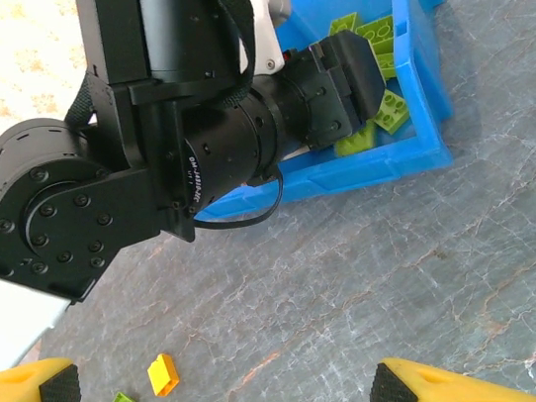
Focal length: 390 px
**Question:** With pixel columns counted from the left edge, is the centre column minus the green brick @ (379, 31)'s column positive or negative?
**Answer:** negative

**Question:** Where would you grab the green lego @ (361, 142), its left or right side, to pull it out toward the nearest side edge of the image?
**Answer:** right

**Question:** Suppose the left side of the image were blacked out. Would the part of the blue bin @ (415, 150) be hidden?
**Answer:** no

